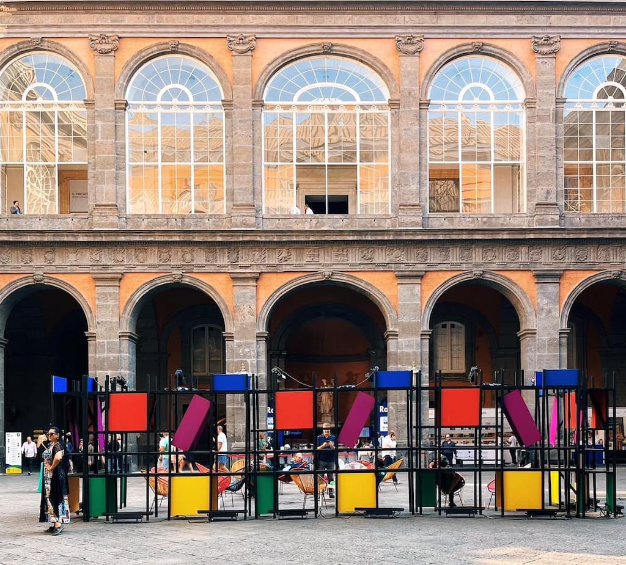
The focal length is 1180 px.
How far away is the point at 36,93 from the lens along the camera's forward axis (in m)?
35.3

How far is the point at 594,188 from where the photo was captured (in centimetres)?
3556

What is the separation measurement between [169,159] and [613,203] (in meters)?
13.4

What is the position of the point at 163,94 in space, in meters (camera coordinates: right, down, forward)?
(-4.46, -5.61, 35.28)

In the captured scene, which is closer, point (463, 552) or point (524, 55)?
point (463, 552)

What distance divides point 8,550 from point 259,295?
1879cm

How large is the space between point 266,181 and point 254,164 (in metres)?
0.66

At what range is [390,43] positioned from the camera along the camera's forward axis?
35375 mm

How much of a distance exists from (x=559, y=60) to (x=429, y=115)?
4225mm

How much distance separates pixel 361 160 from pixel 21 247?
34.0 feet

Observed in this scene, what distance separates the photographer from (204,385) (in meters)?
41.1

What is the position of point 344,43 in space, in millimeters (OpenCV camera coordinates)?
(942, -7151, 35344)

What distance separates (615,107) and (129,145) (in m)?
14.6

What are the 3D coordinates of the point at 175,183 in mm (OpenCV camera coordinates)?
(-4110, -2952, 35219)

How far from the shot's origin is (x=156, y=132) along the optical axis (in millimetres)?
35219

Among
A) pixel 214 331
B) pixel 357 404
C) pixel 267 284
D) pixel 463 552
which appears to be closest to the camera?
pixel 463 552

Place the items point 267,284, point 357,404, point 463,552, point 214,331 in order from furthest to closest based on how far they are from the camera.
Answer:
point 214,331, point 267,284, point 357,404, point 463,552

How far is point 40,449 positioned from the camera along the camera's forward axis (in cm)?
3219

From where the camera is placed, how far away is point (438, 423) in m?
19.9

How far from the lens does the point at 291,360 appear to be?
42.8 meters

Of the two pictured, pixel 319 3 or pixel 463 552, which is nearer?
pixel 463 552

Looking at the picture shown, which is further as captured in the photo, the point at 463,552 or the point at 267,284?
the point at 267,284

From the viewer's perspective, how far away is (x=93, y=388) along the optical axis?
20.8m
